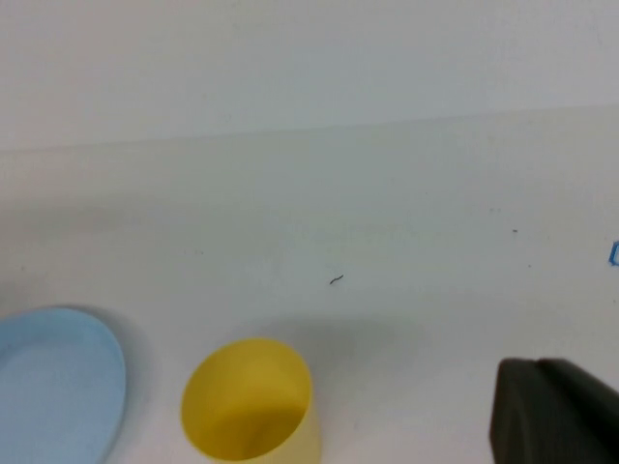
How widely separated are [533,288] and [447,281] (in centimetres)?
6.3

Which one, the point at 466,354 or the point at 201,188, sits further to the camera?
the point at 201,188

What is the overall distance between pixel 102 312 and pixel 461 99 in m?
0.396

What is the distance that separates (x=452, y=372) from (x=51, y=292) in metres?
0.361

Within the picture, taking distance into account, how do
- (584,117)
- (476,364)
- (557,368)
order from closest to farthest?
(557,368) → (476,364) → (584,117)

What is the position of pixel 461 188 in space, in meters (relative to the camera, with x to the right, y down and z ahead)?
(0.144, -0.045, 0.528)

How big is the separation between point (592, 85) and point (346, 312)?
1.069 feet

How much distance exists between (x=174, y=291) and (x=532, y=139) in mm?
357

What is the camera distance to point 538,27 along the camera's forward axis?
0.518 metres

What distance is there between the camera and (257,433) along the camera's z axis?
0.399 metres

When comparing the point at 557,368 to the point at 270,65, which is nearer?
the point at 557,368

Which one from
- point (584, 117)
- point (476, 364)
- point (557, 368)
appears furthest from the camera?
point (584, 117)

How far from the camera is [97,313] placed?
1.684ft

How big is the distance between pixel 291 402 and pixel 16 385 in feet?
0.753

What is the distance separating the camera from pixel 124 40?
0.575 m

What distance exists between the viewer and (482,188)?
0.524 m

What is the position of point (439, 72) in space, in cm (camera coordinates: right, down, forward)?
(13.2, -15.9, 56.4)

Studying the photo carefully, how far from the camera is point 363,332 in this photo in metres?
0.449

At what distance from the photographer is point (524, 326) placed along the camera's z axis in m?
0.424

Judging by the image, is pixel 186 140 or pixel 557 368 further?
pixel 186 140

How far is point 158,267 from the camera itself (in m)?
0.536

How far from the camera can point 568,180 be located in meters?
0.509

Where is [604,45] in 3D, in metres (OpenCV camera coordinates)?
(0.270, -0.172, 0.524)
